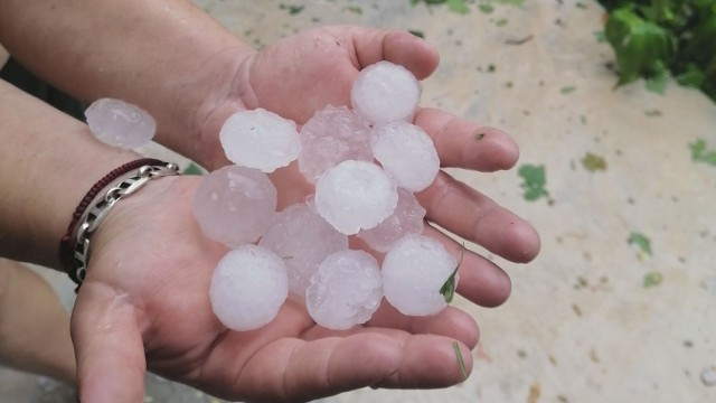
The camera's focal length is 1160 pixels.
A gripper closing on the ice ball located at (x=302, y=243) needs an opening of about 4.5 centimeters.
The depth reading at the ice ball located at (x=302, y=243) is 58.5 centimeters.
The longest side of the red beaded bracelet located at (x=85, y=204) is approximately 6.3 centimeters.
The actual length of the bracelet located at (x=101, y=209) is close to 6.4 centimeters.
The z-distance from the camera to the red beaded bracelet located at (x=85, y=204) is 55.4 centimeters.
